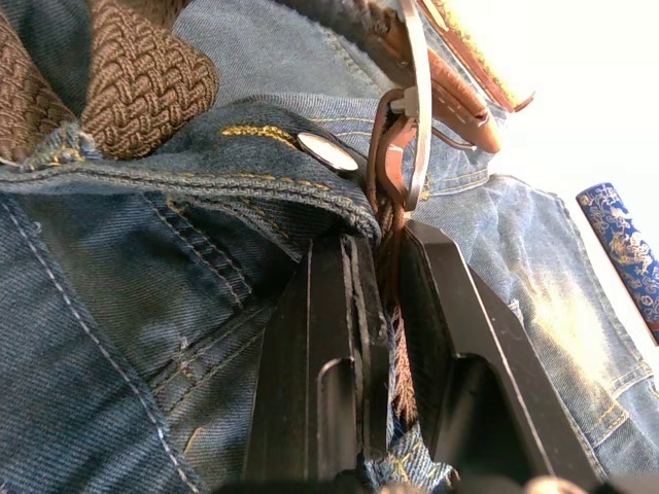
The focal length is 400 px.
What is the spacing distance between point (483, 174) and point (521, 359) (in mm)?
262

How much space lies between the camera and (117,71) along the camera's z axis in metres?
0.08

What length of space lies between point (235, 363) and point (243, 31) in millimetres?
195

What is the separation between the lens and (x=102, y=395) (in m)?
0.09

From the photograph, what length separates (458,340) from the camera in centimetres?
6.1

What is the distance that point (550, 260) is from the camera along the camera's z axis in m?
0.35

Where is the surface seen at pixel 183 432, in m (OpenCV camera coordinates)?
(-0.035, 0.046, 0.098)

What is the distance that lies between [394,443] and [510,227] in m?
0.27

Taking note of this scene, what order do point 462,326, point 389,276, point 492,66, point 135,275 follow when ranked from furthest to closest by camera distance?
point 492,66
point 135,275
point 389,276
point 462,326

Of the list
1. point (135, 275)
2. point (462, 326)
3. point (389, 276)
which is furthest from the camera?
point (135, 275)

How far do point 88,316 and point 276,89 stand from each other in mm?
162

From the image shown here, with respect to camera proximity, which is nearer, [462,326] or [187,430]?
[462,326]

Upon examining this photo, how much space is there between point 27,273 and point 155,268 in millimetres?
29

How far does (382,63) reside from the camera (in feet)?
0.28

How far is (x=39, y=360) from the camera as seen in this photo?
91 millimetres

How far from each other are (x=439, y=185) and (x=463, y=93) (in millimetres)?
162

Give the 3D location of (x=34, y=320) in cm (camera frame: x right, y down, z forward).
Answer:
(-6.9, 1.8, 9.4)

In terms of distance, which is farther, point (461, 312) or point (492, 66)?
point (492, 66)

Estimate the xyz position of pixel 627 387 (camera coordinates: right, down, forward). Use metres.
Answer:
(0.247, 0.118, 0.328)

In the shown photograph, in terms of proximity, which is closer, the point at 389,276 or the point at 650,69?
the point at 389,276

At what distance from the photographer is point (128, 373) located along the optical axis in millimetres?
98

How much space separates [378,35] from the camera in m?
0.08

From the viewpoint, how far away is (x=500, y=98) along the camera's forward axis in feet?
1.55
